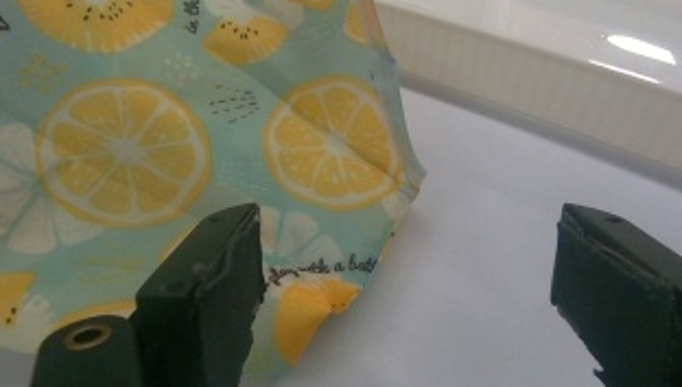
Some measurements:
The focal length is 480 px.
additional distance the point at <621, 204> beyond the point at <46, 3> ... 1.6 inches
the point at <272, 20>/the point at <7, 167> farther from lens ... the point at <272, 20>
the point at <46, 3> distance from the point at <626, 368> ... 7.4 inches
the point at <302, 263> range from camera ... 6.0 inches
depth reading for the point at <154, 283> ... 2.8 inches
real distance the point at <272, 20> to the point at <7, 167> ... 3.8 inches
